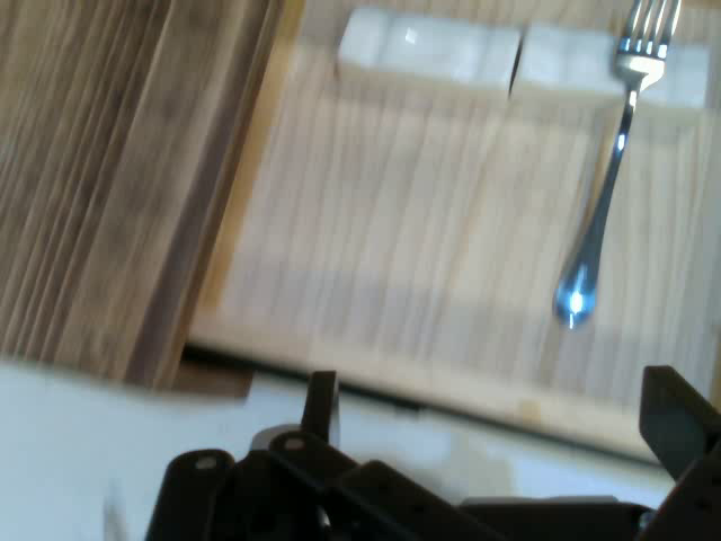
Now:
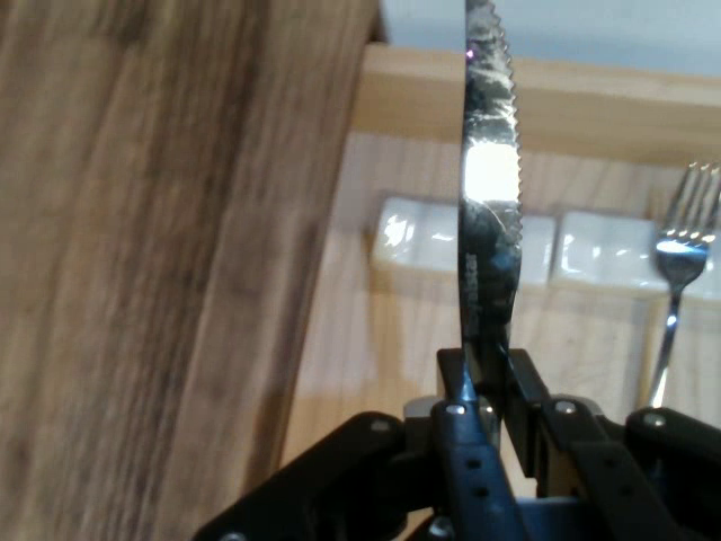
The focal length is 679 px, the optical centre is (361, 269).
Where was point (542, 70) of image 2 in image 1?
out of view
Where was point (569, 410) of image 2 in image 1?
on the gripper
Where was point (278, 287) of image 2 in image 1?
[239, 22]
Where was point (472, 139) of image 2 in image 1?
out of view
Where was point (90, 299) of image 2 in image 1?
[50, 29]
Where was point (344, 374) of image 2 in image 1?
[303, 176]
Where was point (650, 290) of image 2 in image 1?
[607, 92]
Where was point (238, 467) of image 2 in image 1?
[186, 185]
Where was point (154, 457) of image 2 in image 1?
[102, 174]
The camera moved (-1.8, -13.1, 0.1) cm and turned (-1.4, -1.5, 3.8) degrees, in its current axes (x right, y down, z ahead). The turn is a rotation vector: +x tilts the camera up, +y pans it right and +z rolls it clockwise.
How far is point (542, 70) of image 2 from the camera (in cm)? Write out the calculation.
Match in image 1: out of view, so can't triangulate
Depth by eye ≈ 34.8 cm
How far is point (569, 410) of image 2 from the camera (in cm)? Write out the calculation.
Match in image 1: it moves with the camera, so can't triangulate
Depth by eye ≈ 13.8 cm
